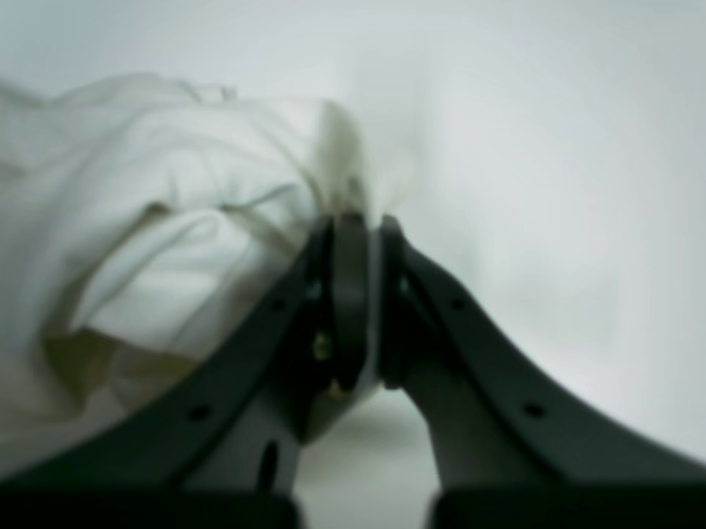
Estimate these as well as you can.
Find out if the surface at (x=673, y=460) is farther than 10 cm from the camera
no
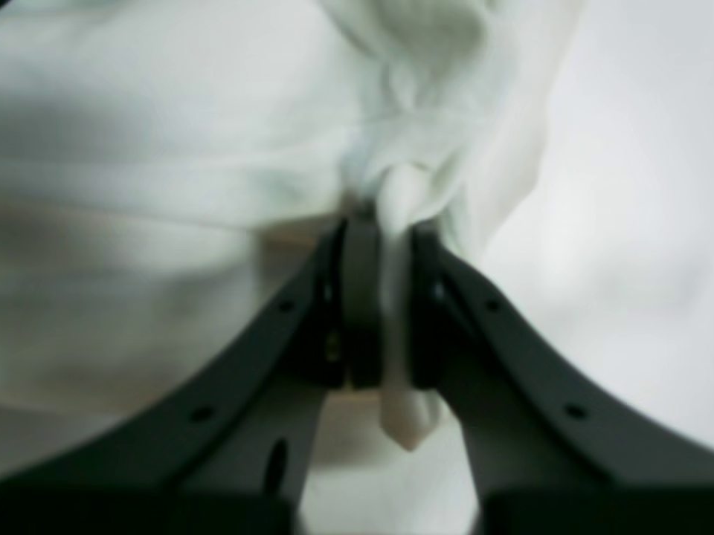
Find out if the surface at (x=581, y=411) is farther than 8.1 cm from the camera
no
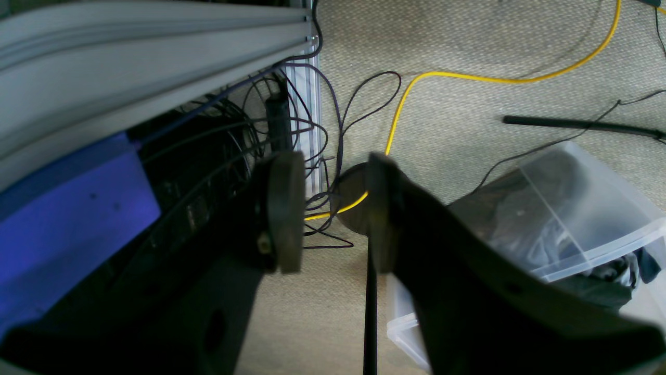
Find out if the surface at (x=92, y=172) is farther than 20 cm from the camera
no
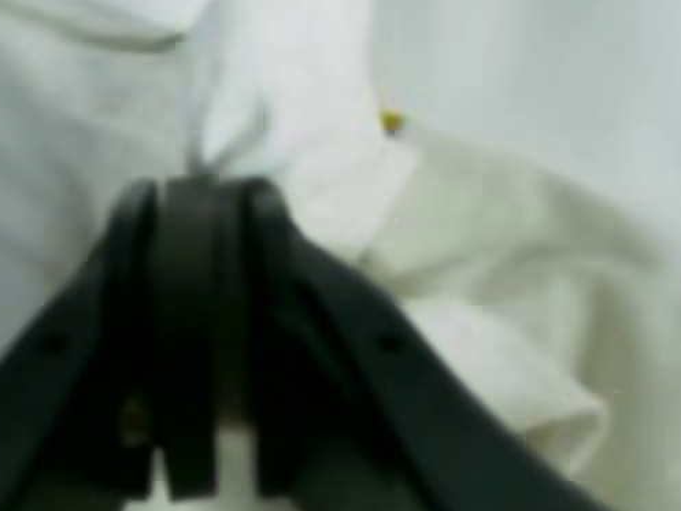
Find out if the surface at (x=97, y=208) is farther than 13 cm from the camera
yes
